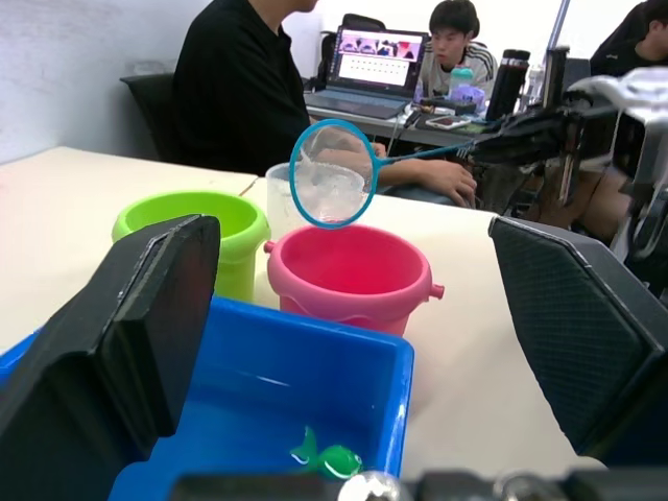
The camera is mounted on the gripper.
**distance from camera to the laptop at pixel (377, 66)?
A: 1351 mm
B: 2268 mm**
A: 1351 mm

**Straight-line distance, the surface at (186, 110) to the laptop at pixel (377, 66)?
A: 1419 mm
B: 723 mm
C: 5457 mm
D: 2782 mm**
B: 723 mm

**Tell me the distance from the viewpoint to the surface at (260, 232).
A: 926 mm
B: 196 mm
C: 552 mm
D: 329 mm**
D: 329 mm

